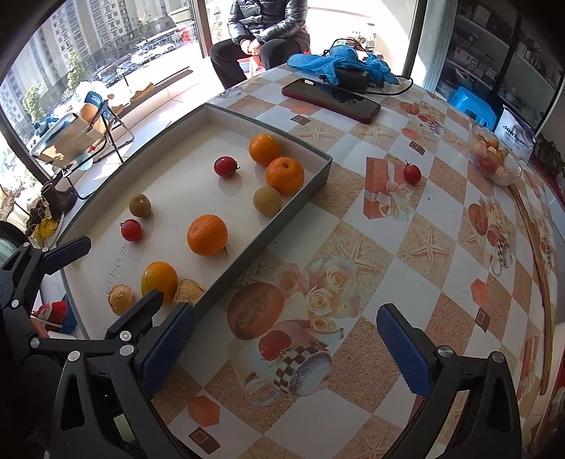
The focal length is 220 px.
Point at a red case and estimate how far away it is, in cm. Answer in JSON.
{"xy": [287, 91], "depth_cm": 30.0}
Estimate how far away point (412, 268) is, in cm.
18.0
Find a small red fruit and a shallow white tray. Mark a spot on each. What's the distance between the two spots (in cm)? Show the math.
Small red fruit: pixel (224, 166), depth ≈ 21.1 cm
Shallow white tray: pixel (171, 169), depth ≈ 23.4 cm
Difference in the image plane ≈ 7.9 cm
Depth difference = 23.4 − 21.1 = 2.3 cm
Distance = √(difference in the image plane² + depth difference²) = √(7.9² + 2.3²) = 8.2 cm
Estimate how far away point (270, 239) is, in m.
0.190
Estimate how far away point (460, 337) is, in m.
0.147
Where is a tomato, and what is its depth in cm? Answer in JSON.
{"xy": [410, 172], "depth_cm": 21.2}
